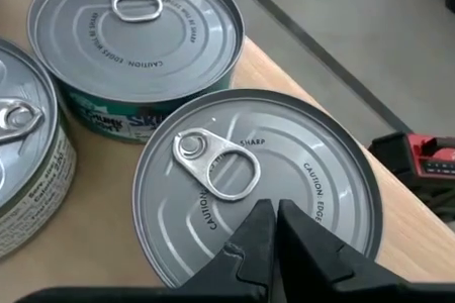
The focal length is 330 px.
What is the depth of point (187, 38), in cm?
13.4
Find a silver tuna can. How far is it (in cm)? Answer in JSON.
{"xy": [0, 149], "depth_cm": 10.2}
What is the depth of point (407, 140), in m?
0.948
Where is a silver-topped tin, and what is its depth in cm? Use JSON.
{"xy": [312, 169], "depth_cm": 12.3}
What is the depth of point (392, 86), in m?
1.575
